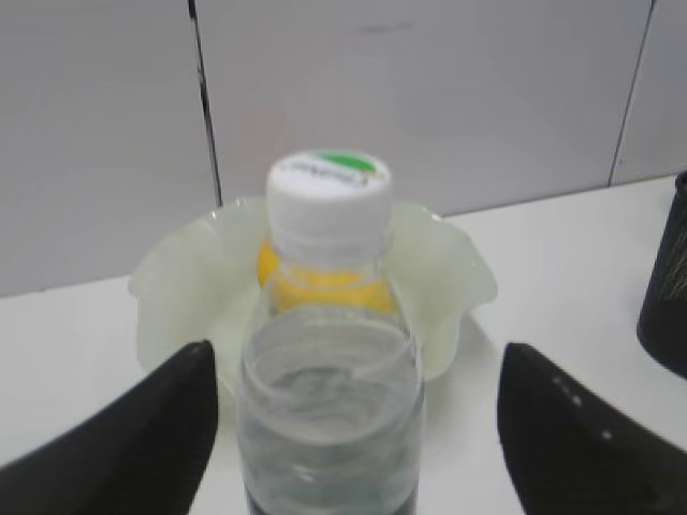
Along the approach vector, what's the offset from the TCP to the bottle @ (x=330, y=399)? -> 16 mm
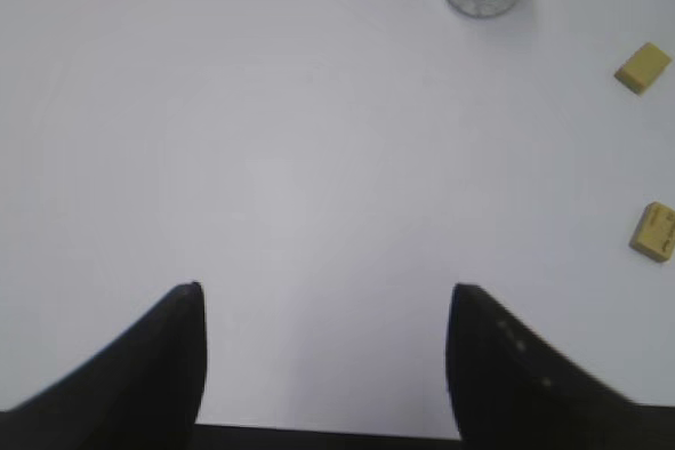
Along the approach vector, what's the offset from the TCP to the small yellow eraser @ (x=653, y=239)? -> 216 mm
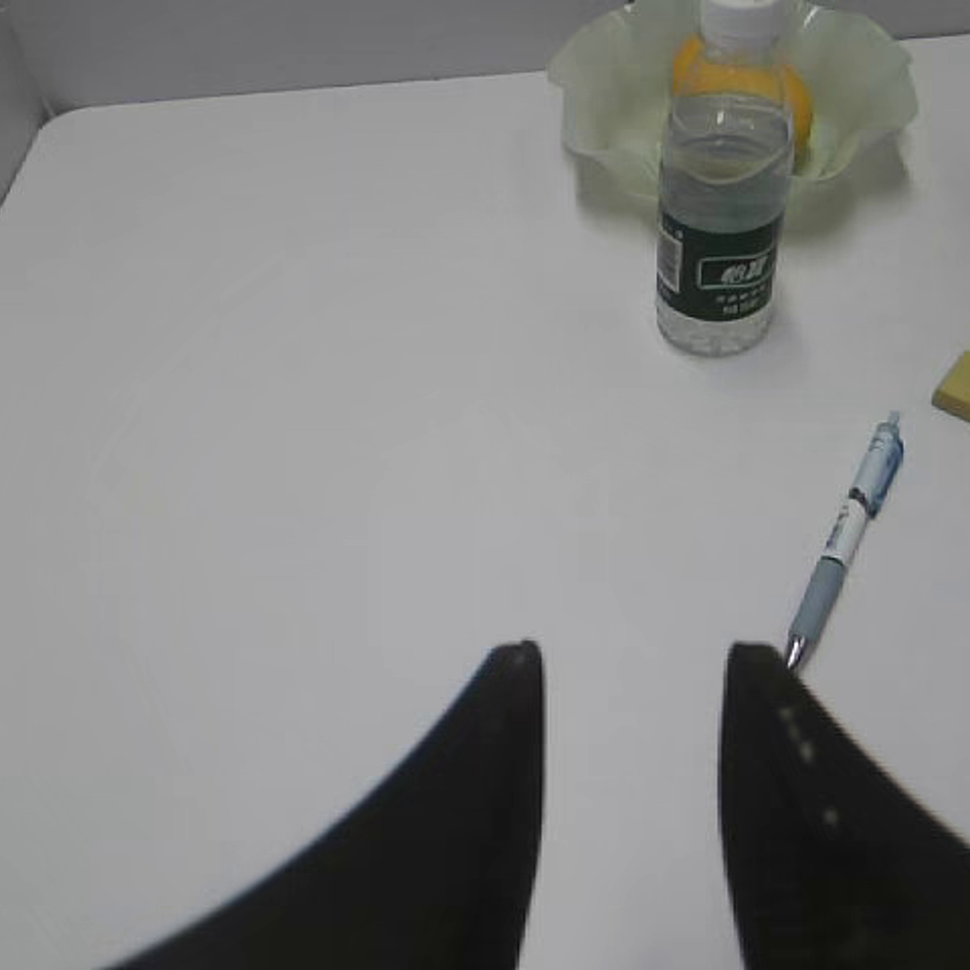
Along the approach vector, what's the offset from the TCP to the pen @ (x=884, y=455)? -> 314 mm
